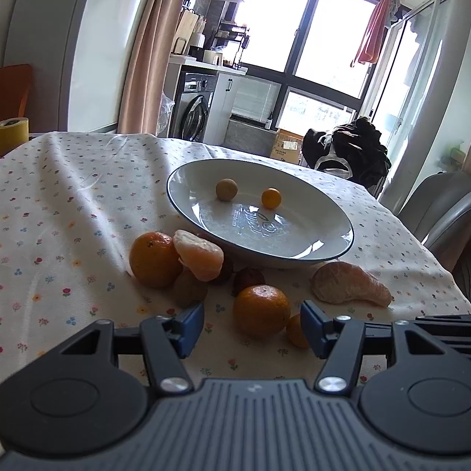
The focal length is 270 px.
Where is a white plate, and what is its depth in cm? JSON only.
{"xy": [293, 239], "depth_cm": 29.9}
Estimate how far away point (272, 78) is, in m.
2.445
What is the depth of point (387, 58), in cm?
173.7
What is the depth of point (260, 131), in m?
2.651
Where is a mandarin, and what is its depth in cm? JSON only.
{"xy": [261, 311], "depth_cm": 17.1}
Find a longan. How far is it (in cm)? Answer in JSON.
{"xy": [226, 189], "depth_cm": 32.0}
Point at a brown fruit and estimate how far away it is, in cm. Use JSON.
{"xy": [190, 288], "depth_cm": 18.5}
